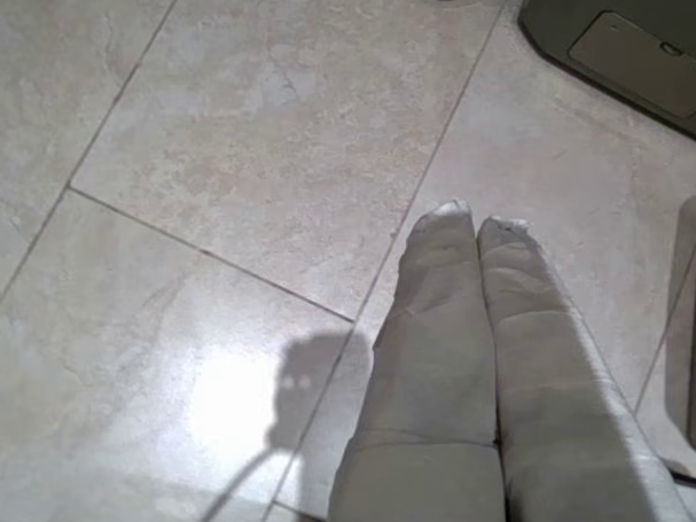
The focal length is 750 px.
<question>Along the viewing direction, how far away is the spot at pixel 142,451?
A) 118.4 cm
B) 51.4 cm
C) 78.0 cm</question>
<answer>C)</answer>
<question>Compute the depth of the spot at pixel 64,456 in camera coordinates.
A) 43.5 cm
B) 77.3 cm</question>
<answer>B)</answer>
<question>distance camera the spot at pixel 538,209
A) 86.7 cm
B) 53.0 cm</question>
<answer>A)</answer>
<question>What distance separates the spot at pixel 45,88 from the camera?
A) 45.4 cm
B) 83.7 cm</question>
<answer>B)</answer>
<question>Distance of the spot at pixel 619,56 from the lens?
A) 80.8 cm
B) 38.5 cm</question>
<answer>A)</answer>
<question>Give the 3D distance separating the spot at pixel 538,209 and the spot at pixel 445,23.
A) 39.1 cm
B) 24.8 cm</question>
<answer>B)</answer>
